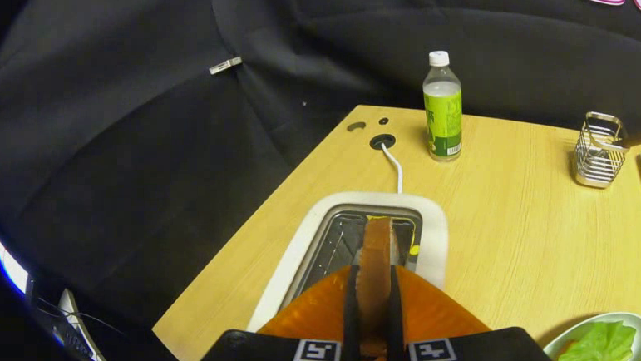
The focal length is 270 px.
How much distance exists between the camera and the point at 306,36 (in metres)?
0.619

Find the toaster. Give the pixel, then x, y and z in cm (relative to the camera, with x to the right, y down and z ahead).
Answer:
(432, 226), at (8.0, 4.0, 18.4)

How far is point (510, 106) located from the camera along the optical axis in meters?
0.467

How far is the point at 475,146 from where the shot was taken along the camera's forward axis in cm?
44.0

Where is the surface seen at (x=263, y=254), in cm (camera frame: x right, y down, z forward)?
(-9.5, 13.4, 41.6)

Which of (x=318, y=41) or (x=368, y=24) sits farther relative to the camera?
(x=318, y=41)

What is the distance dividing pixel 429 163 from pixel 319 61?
1.441 feet

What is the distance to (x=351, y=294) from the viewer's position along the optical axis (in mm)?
112

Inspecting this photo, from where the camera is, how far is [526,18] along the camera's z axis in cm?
30.4

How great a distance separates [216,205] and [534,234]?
2.658 ft

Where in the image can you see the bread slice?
(376, 259)

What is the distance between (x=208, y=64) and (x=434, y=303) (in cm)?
81.7

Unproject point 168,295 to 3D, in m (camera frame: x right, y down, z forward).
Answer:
(-0.522, 0.431, 0.715)

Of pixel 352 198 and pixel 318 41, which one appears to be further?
pixel 318 41

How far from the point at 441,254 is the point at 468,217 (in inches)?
8.44

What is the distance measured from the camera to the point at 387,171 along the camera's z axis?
465 millimetres

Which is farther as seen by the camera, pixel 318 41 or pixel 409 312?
pixel 318 41

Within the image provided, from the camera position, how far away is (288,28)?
626 millimetres

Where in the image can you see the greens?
(599, 351)

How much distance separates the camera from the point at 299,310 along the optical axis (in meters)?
0.103
